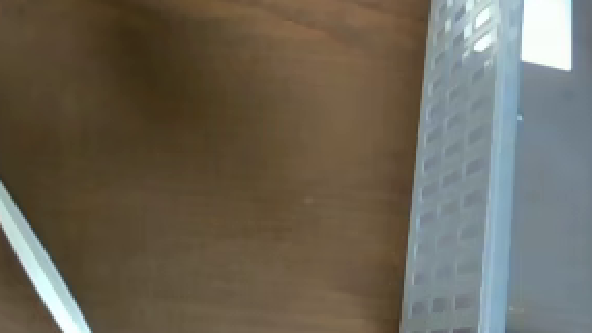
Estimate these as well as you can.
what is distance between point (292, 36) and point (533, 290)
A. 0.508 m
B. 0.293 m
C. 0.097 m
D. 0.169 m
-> D
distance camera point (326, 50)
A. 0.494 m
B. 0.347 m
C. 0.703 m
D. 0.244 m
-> B
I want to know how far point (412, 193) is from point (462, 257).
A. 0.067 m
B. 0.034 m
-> A
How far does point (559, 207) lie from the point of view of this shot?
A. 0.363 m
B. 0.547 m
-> A
